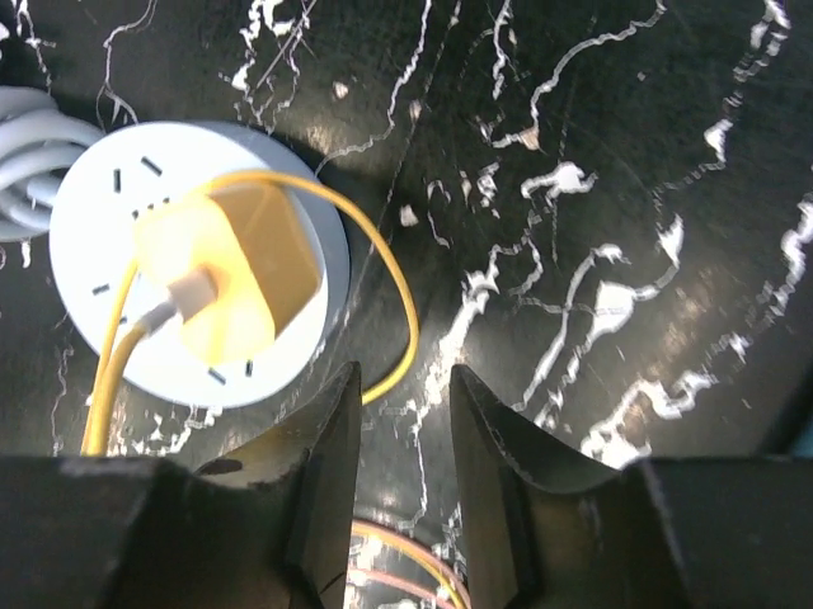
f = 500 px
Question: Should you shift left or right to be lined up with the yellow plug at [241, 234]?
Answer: My answer: left.

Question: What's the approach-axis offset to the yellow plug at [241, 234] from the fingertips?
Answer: 0.4 inches along the approach axis.

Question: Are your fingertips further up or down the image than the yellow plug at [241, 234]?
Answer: The fingertips are further down in the image.

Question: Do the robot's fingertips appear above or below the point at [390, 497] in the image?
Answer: In the image, the robot's fingertips are above the point at [390, 497].

